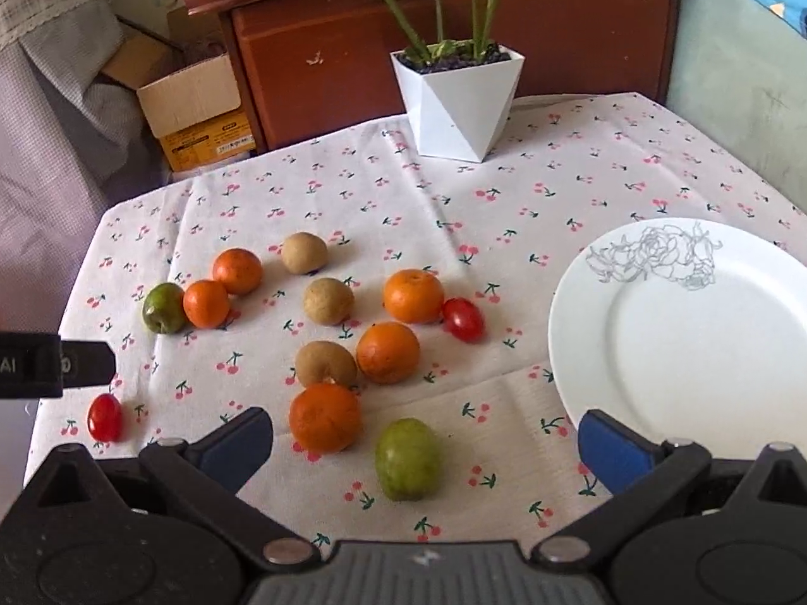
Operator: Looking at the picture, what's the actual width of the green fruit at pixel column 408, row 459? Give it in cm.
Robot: Approximately 2.9 cm.
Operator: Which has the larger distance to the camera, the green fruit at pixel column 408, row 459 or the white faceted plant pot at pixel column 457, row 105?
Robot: The farther one is the white faceted plant pot.
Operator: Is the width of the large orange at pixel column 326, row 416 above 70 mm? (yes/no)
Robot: No.
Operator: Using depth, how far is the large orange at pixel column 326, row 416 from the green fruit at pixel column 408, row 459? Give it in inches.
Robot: I get 1.6 in.
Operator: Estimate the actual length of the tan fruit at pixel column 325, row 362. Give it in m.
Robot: 0.030 m or so.
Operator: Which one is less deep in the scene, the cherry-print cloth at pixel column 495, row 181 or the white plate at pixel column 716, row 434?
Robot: Pretty sure it's the white plate.
